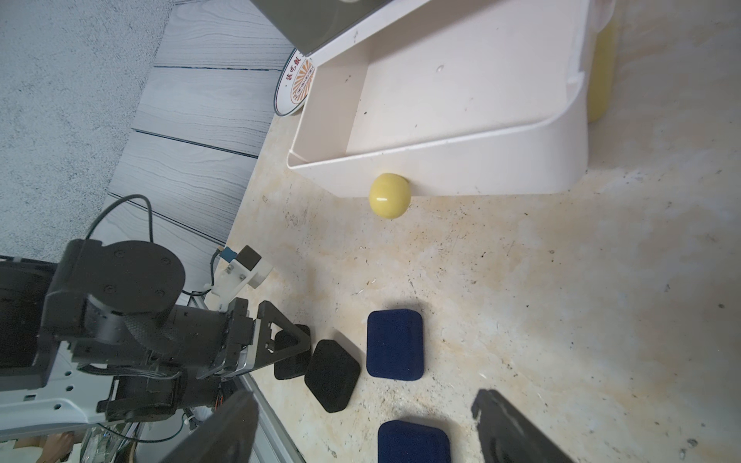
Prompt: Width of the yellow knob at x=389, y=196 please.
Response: roughly 2.7 cm

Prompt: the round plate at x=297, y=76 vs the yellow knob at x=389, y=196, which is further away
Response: the round plate

